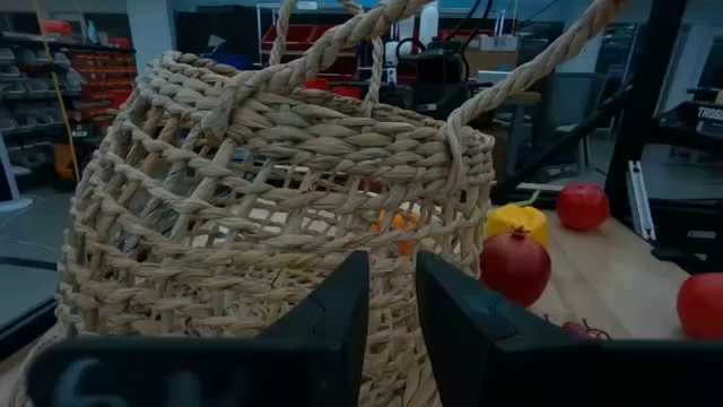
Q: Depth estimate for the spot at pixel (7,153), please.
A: 3.045 meters
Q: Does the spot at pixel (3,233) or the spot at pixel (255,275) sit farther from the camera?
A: the spot at pixel (3,233)
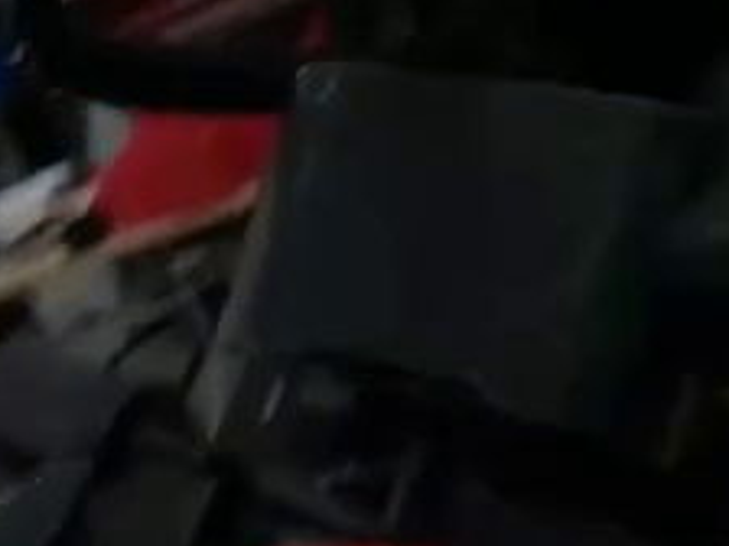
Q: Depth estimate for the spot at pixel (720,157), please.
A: 0.117 meters
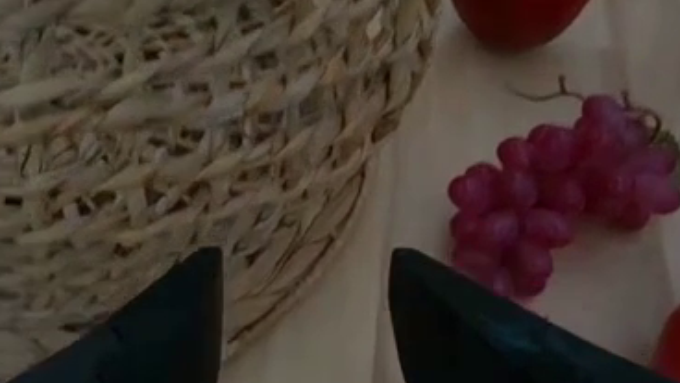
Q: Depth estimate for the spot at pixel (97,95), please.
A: 0.156 meters
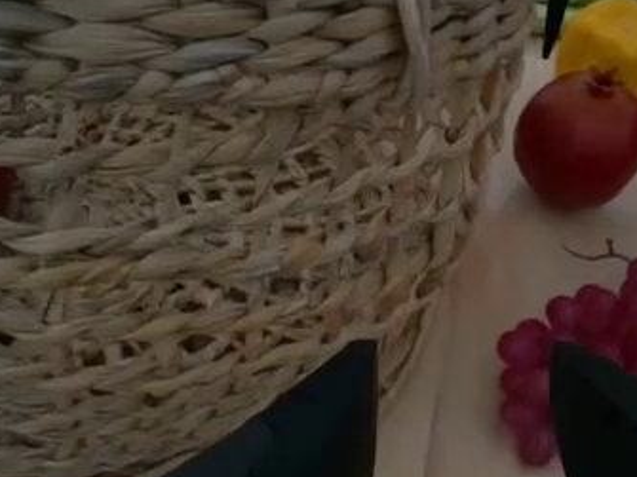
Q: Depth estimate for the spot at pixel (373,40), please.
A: 0.165 meters
